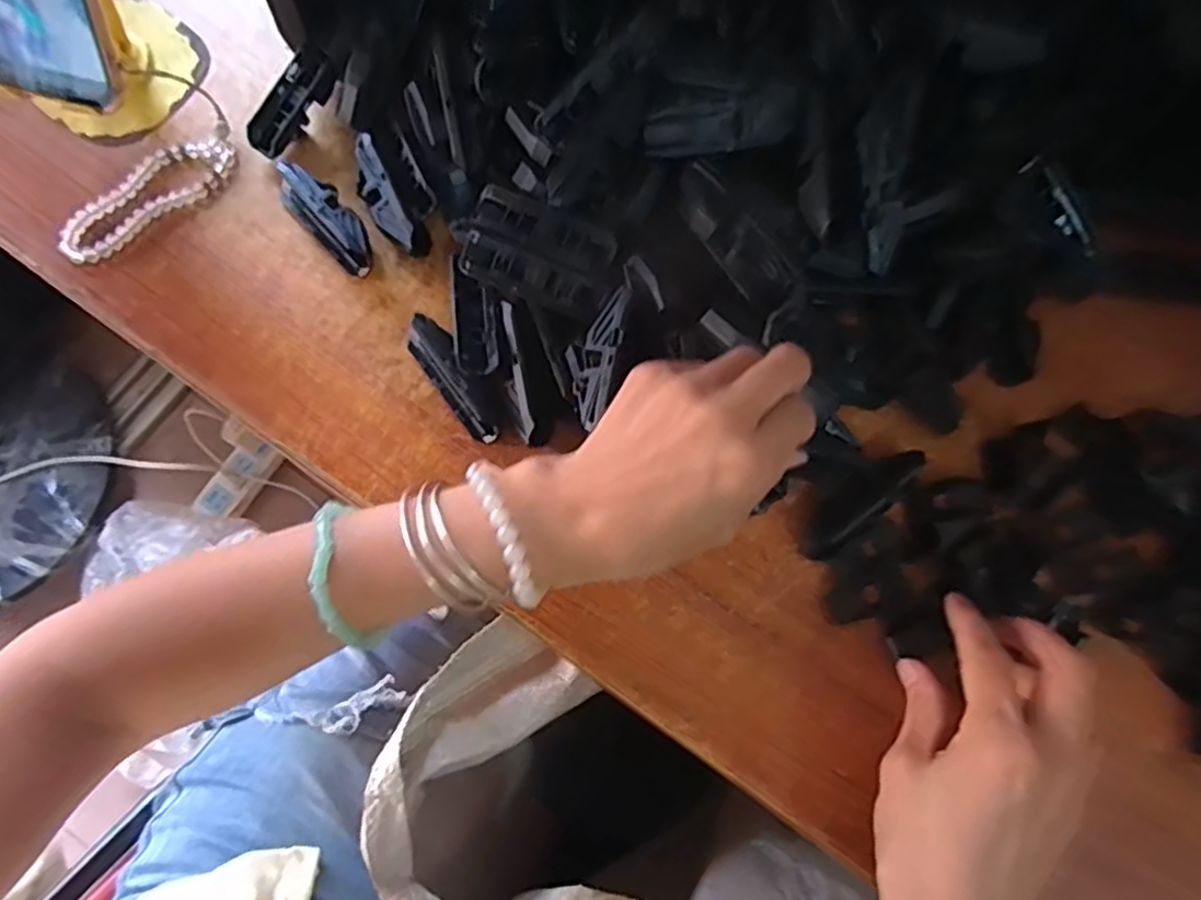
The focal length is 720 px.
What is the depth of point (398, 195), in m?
0.374
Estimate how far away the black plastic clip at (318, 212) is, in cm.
38.2
